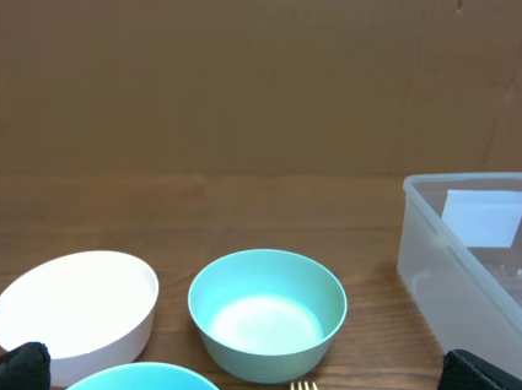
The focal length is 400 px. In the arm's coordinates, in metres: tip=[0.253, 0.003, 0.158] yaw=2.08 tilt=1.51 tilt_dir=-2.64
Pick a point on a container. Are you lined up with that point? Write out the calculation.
Container: pixel (518, 263)
Going straight down, the gripper lands: below the picture
Error right in the picture ~ 0.284 m
Error up in the picture ~ 0.269 m
Picture right, in the arm's axes = (cos(yaw), sin(yaw)) = (cos(2.08), sin(2.08)) = (-0.487, 0.873)
Picture up, in the arm's axes = (-sin(yaw), cos(yaw)) = (-0.873, -0.487)
Move = error right * picture right + error up * picture up = 0.284 * (-0.487, 0.873) + 0.269 * (-0.873, -0.487) = (-0.373, 0.117) m
Goal = tip + move = (0.253, 0.003) + (-0.373, 0.117) = (-0.120, 0.120) m
Length of the move = sqrt((-0.373)**2 + 0.117**2) = 0.391 m
Lined up (within 0.02 m)? 0.391 >= 0.02, so no
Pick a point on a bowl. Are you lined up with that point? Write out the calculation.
Bowl: pixel (267, 296)
Going straight down, the gripper lands: below the picture
Error right in the picture ~ 0.020 m
Error up in the picture ~ 0.212 m
Picture right, in the arm's axes = (cos(yaw), sin(yaw)) = (cos(2.08), sin(2.08)) = (-0.487, 0.873)
Picture up, in the arm's axes = (-sin(yaw), cos(yaw)) = (-0.873, -0.487)
Move = error right * picture right + error up * picture up = 0.020 * (-0.487, 0.873) + 0.212 * (-0.873, -0.487) = (-0.195, -0.086) m
Goal = tip + move = (0.253, 0.003) + (-0.195, -0.086) = (0.058, -0.083) m
Length of the move = sqrt((-0.195)**2 + (-0.086)**2) = 0.213 m
Lined up (within 0.02 m)? 0.213 >= 0.02, so no
